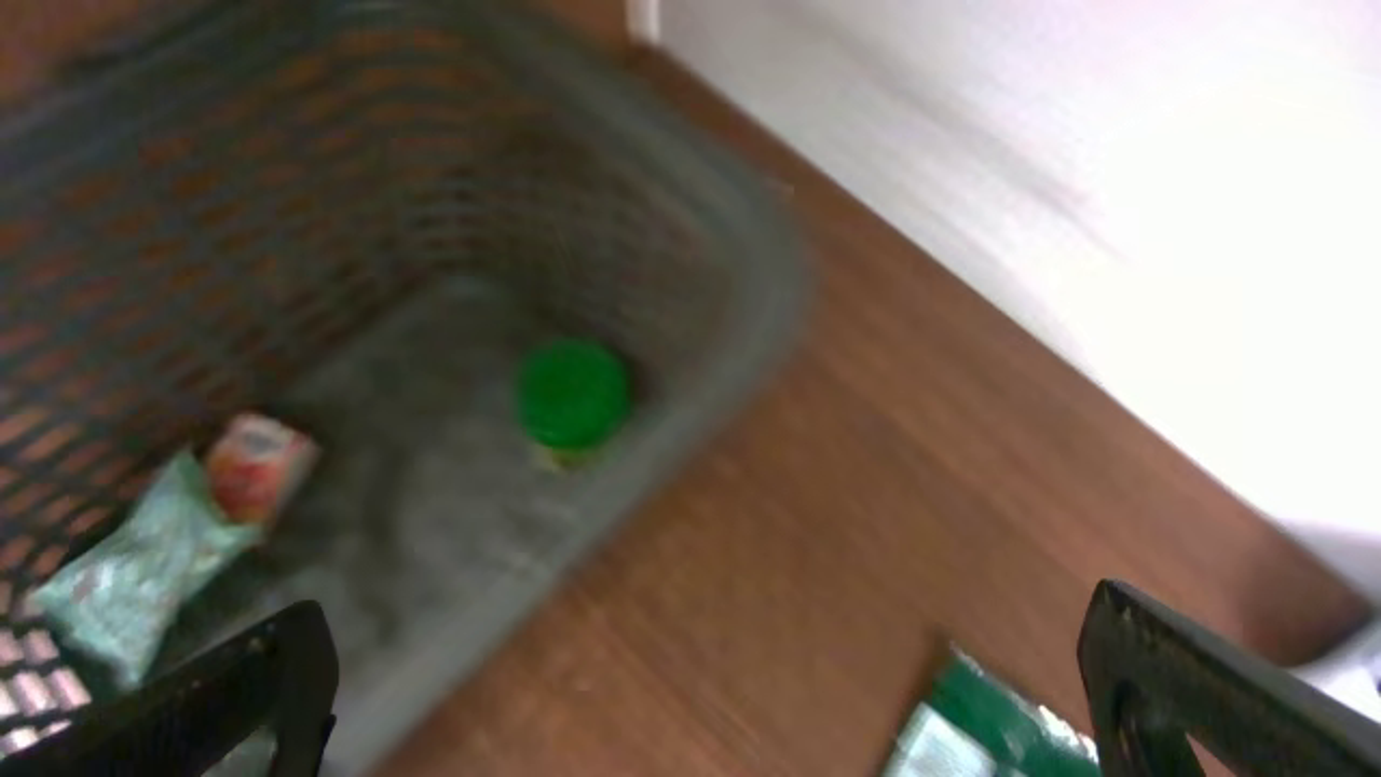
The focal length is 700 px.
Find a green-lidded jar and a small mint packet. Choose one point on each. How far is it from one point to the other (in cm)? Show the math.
Green-lidded jar: pixel (572, 380), depth: about 43.0 cm
Small mint packet: pixel (113, 596), depth: about 40.2 cm
Offset in the image plane: about 29.1 cm
Depth offset = 43.0 - 40.2 = 2.8 cm
Straight-line distance = sqrt(offset in the image plane^2 + depth offset^2) = sqrt(29.1^2 + 2.8^2) = 29.2 cm
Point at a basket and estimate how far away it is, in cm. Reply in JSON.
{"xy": [342, 195], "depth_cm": 41.7}
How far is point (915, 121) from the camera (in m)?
0.544
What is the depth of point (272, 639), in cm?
8.2
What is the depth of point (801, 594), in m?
0.507
